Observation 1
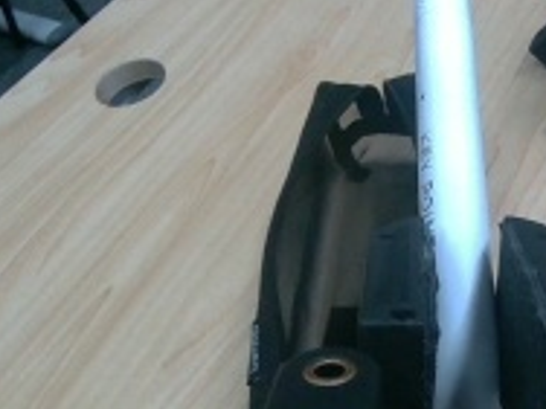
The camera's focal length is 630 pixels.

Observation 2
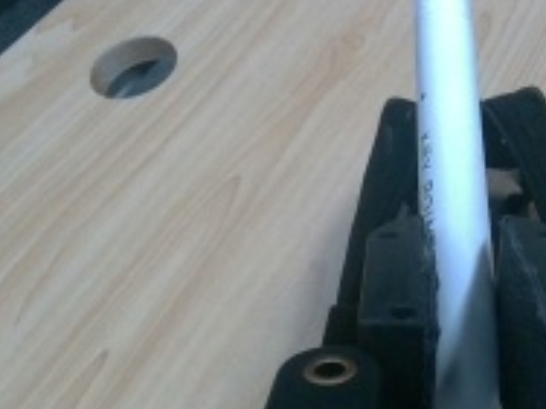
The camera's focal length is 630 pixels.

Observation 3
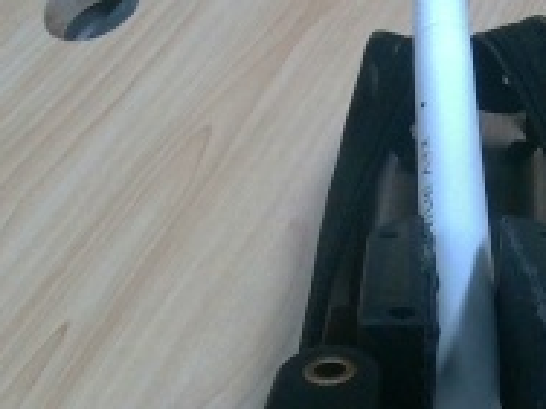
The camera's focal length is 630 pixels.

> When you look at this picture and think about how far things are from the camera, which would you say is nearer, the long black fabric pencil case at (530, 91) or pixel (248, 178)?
long black fabric pencil case at (530, 91)
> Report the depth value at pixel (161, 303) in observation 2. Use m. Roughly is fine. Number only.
0.28
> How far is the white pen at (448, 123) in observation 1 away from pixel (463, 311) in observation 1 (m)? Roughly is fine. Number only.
0.04
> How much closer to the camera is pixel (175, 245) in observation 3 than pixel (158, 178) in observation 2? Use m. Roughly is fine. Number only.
0.07
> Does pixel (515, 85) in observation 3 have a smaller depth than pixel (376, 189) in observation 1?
Yes.
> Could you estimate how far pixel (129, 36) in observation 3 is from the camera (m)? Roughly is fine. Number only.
0.33
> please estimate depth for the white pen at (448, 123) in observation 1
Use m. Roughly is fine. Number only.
0.11
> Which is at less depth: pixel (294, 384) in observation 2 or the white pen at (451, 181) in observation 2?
pixel (294, 384) in observation 2
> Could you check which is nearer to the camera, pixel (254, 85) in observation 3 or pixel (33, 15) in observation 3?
pixel (254, 85) in observation 3
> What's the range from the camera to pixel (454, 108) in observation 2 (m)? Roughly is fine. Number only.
0.11
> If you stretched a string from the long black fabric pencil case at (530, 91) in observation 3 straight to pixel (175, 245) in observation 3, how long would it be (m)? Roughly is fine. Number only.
0.15
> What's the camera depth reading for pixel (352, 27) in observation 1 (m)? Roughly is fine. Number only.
0.45
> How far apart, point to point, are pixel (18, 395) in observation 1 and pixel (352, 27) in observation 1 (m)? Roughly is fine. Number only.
0.31
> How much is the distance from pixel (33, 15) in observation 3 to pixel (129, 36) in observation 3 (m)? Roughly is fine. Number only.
0.06
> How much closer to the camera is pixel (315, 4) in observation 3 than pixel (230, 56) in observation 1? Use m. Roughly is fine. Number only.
0.15
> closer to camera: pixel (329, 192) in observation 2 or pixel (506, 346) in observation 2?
pixel (506, 346) in observation 2
